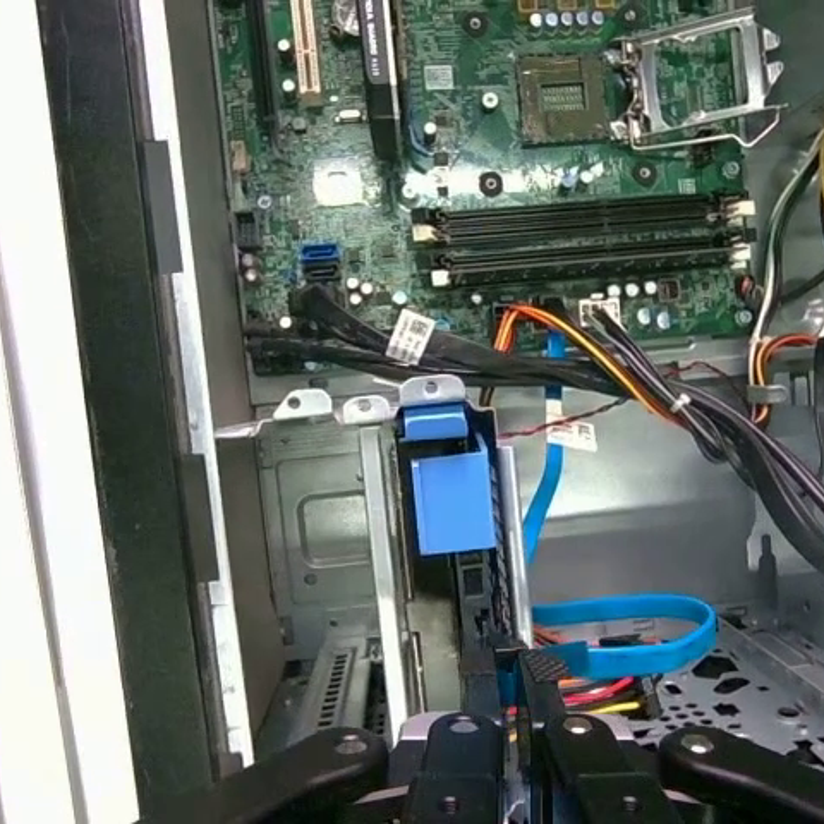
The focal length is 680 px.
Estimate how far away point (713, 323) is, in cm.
33.4
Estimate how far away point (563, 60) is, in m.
0.321
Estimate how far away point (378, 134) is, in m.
0.265
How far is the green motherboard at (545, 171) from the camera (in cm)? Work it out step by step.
True size ~ 24.3 cm
Edge pixels: (230, 171), (742, 171)
Size in the image = 742 - 230 = 512 px
Depth = focal length * true size / size in the image = 680 * 24.3 / 512 = 32.3 cm
